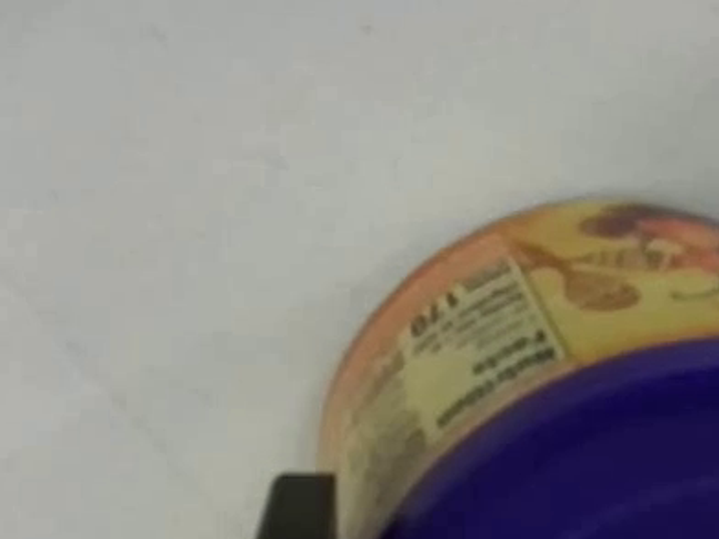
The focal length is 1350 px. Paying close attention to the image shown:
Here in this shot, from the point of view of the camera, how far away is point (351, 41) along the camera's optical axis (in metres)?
0.186

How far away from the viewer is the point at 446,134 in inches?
7.54

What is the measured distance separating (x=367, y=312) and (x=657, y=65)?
5.5 cm

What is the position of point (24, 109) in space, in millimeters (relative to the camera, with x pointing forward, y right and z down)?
(185, -44, -21)

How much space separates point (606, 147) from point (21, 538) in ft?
0.351

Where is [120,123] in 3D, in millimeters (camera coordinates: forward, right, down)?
(187, -32, -19)

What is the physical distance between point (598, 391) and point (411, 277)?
0.062 meters

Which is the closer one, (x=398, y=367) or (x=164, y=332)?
(x=398, y=367)

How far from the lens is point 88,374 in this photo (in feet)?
0.656

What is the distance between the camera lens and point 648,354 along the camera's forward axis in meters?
0.143

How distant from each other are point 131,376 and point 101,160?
33mm

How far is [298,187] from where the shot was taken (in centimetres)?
19.2

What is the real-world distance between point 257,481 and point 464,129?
0.063 m

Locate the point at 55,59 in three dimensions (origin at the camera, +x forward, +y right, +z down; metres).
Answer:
(0.183, -0.040, -0.027)

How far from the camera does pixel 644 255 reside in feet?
0.563

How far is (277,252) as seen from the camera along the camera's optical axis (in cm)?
19.6

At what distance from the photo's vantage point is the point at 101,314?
0.646ft

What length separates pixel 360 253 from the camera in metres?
0.197
